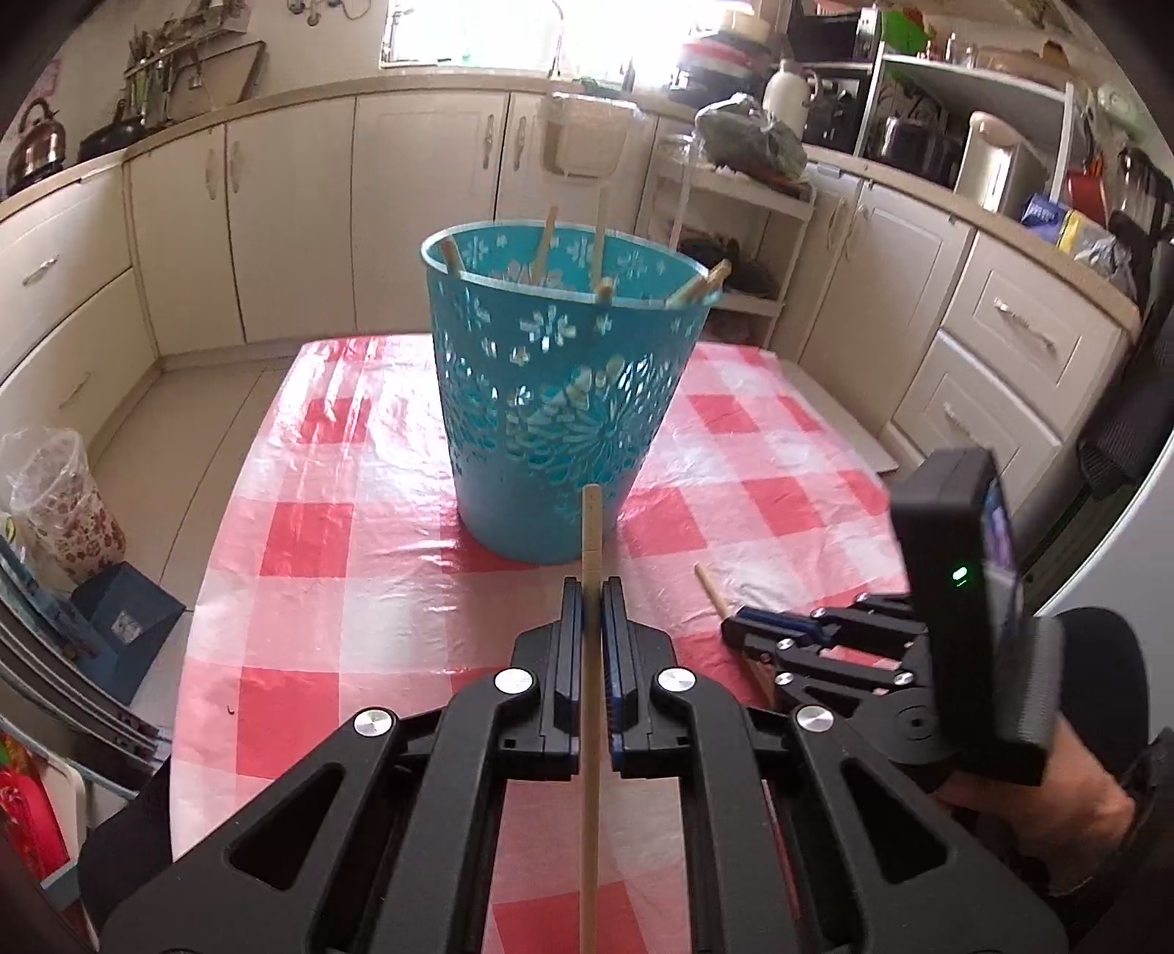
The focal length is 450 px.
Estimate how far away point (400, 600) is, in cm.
21.6
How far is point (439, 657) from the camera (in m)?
0.198
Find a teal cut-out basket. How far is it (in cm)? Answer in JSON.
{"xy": [556, 385], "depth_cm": 16.4}
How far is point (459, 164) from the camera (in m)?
0.861
